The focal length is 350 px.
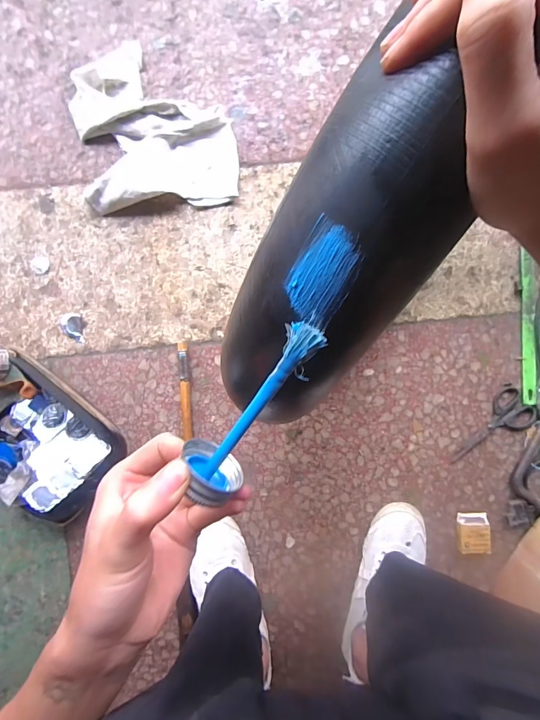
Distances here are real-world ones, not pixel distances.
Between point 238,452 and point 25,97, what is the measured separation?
687mm

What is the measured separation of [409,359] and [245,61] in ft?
1.85

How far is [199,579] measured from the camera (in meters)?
0.54

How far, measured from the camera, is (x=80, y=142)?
59.2 centimetres

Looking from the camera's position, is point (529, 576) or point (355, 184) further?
point (529, 576)

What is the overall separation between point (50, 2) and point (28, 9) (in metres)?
0.04

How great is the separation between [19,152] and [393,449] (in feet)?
2.59

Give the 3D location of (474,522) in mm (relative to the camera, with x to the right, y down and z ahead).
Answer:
(327, 259, 566)

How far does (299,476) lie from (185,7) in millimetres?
798

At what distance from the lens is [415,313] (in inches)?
23.01

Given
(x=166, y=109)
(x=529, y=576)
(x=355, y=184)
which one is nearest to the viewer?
(x=355, y=184)

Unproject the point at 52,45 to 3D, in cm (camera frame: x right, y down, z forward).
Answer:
(-36.3, -52.5, 59.1)

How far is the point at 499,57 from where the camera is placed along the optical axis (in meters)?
0.10

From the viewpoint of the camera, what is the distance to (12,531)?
1.902 feet

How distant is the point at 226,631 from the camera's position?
33.5 centimetres

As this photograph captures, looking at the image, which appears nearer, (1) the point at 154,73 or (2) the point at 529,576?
(2) the point at 529,576

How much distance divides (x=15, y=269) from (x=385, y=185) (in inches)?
25.70

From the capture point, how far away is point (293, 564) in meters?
0.58

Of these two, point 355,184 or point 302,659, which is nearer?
point 355,184

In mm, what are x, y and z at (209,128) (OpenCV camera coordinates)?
(-99, -377, 579)

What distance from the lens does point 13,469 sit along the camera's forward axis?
0.54 m

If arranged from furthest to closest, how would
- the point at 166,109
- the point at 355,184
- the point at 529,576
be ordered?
1. the point at 166,109
2. the point at 529,576
3. the point at 355,184

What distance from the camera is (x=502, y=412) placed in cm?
57.5
